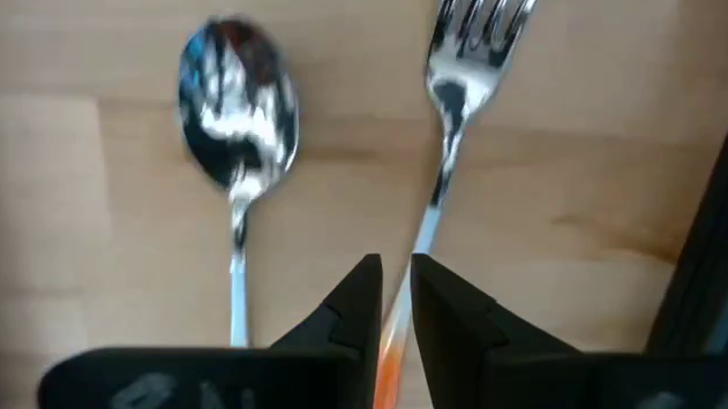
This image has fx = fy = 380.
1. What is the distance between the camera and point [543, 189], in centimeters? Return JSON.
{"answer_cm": 12.9}
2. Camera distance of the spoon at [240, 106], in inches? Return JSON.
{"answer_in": 3.9}
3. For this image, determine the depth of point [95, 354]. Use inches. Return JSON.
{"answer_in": 1.3}
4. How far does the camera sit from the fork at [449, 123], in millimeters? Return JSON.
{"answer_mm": 119}
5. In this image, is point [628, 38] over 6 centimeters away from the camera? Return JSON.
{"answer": true}
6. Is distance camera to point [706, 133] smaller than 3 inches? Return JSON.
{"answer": false}
